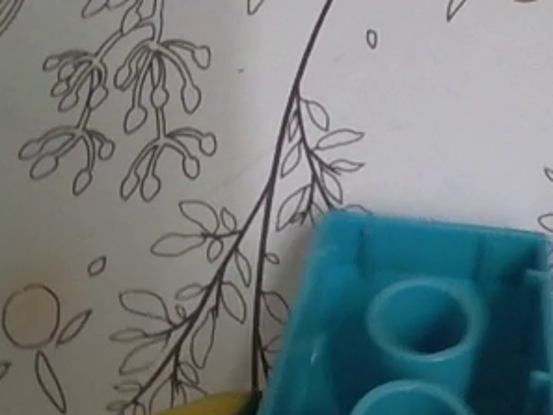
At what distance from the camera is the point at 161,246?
11.1 centimetres

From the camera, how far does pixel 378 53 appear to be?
108mm

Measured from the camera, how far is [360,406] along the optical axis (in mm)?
75

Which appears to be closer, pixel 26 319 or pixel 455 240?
pixel 455 240

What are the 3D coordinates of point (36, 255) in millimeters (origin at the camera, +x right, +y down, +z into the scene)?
(-35, 7, 115)

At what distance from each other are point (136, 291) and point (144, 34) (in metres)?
0.04

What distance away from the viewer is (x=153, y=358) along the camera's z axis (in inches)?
4.28

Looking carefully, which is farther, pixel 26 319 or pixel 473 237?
pixel 26 319

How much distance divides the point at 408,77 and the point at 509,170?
21mm

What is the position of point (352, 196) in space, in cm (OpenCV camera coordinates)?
(1.1, -0.2, 10.6)

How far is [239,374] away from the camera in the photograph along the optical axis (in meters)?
0.11

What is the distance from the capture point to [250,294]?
107mm

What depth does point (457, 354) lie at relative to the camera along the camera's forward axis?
0.08m

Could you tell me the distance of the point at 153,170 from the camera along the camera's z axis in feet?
0.37

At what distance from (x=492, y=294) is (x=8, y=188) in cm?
7.4

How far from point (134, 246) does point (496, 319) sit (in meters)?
0.05

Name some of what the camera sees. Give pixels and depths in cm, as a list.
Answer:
- hollow-bottomed blue plastic brick (421, 328): 8.9 cm
